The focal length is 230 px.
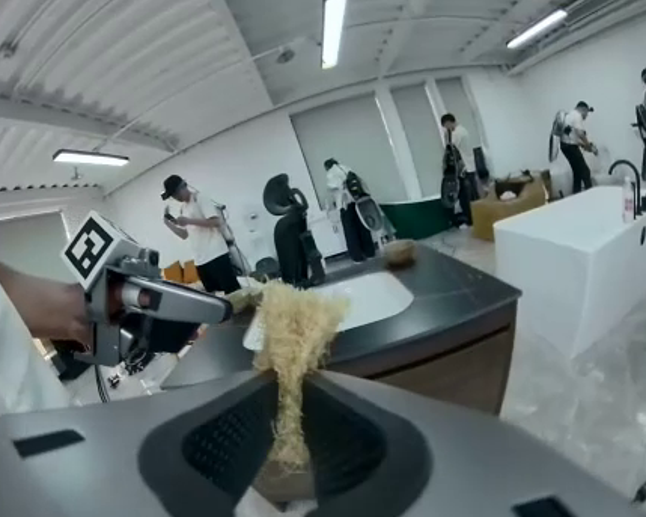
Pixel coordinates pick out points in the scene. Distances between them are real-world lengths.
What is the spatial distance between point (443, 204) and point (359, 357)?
3447 mm

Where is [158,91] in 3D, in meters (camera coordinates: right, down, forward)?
(-1.858, -1.991, 1.876)

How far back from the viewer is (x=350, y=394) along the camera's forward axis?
0.262 feet

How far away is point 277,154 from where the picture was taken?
11.817 feet

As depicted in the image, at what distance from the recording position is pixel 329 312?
112 millimetres

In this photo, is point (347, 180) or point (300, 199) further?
point (347, 180)

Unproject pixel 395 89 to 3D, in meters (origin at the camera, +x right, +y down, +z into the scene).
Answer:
(1.381, -3.033, 3.527)

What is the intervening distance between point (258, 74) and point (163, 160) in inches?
99.57

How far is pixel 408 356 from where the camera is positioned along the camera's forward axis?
15.49 inches

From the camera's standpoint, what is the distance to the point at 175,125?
282.6cm

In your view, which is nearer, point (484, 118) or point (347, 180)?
point (347, 180)

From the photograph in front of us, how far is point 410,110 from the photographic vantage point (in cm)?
362.5

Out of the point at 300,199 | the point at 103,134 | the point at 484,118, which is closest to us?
the point at 300,199

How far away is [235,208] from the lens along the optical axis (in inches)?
145.82

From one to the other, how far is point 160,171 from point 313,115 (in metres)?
3.03

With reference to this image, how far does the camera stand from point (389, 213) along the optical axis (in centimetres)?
355.8

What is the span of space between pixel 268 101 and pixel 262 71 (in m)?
0.63

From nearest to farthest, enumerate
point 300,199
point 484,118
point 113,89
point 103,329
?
1. point 103,329
2. point 300,199
3. point 113,89
4. point 484,118

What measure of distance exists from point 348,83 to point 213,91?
221.5 centimetres

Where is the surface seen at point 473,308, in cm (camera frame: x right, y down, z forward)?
(29.1, 9.4, 39.8)

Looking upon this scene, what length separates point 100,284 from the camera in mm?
149

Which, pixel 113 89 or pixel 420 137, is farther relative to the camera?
pixel 420 137

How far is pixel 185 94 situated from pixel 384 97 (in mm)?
3220
